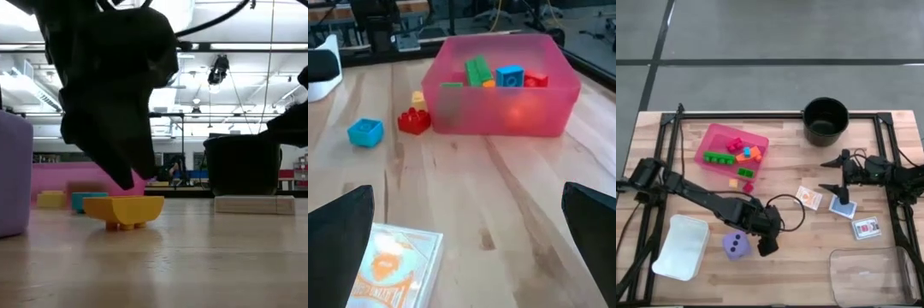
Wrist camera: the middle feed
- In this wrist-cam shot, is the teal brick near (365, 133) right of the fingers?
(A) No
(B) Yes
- (A) No
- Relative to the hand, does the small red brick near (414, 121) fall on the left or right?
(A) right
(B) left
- (B) left
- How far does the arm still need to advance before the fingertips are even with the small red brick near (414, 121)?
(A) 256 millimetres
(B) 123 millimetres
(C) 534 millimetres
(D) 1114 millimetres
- (A) 256 millimetres
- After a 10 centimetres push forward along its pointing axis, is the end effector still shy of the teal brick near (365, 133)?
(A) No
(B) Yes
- (B) Yes
